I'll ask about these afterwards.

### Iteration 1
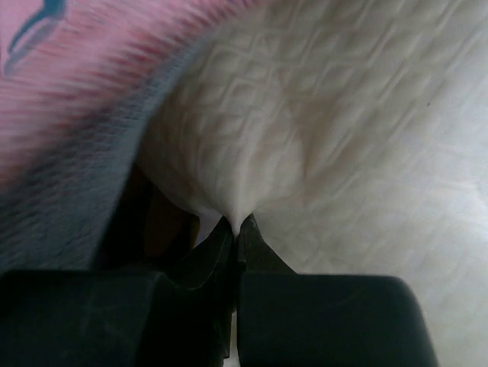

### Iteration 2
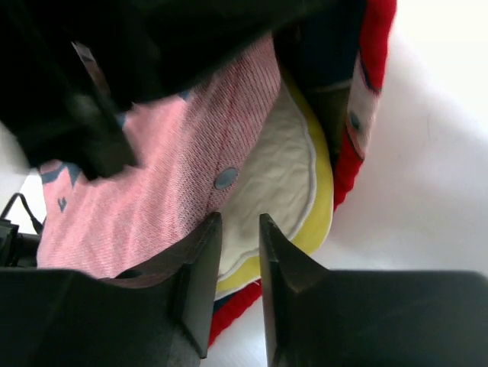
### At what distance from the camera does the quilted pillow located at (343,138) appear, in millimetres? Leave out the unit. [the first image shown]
124

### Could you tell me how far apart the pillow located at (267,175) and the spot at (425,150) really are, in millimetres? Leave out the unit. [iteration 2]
128

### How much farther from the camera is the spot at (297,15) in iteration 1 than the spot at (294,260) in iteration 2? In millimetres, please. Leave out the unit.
30

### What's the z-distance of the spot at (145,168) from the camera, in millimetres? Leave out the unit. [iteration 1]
142

